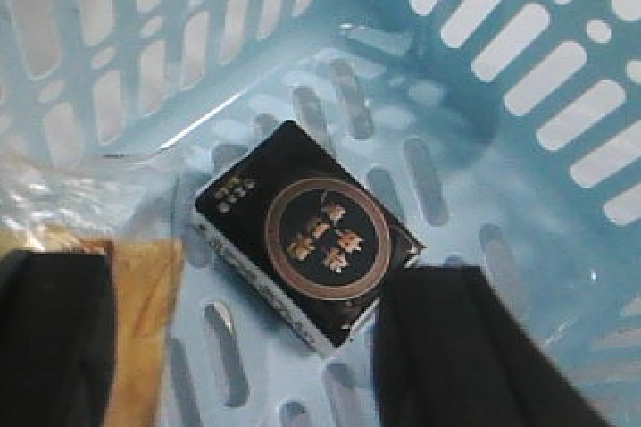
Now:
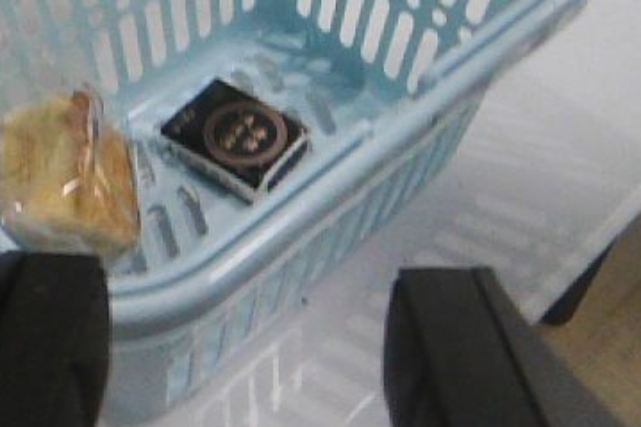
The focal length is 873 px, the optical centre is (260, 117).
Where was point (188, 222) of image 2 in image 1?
[218, 379]
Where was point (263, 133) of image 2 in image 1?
[356, 243]
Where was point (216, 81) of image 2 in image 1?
[284, 124]
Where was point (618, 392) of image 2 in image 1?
hidden
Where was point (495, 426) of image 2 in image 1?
on the gripper
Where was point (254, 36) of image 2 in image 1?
[334, 31]
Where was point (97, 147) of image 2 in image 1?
hidden
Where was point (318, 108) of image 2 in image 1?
[423, 174]
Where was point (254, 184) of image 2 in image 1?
[336, 339]
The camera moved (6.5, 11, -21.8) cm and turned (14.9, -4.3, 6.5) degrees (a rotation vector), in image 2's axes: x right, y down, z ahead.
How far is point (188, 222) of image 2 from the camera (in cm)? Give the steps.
Same point in image 1: (218, 379)
Lens distortion: small
Without the rotation = (218, 379) rotated by (-14.9, 4.3, -6.5) degrees = (330, 654)
Shift in y = 654 − 222 = 432 px
Pixels from centre = 654 − 117 = 537 px
Depth = (focal length × move down − pixels from centre × move ahead) ÷ shift = (873 × 11 − 537 × (-21.8)) ÷ 432 = (9603 − (-11706.6)) ÷ 432 = 21309.6 ÷ 432 = 49.3 cm
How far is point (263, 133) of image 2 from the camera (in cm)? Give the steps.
Same point in image 1: (356, 243)
Lens distortion: small
Without the rotation = (356, 243) rotated by (-14.9, 4.3, -6.5) degrees = (462, 475)
Shift in y = 475 − 133 = 342 px
Pixels from centre = 475 − 117 = 358 px
Depth = (focal length × move down − pixels from centre × move ahead) ÷ shift = (873 × 11 − 358 × (-21.8)) ÷ 342 = (9603 − (-7804.4)) ÷ 342 = 17407.4 ÷ 342 = 50.9 cm
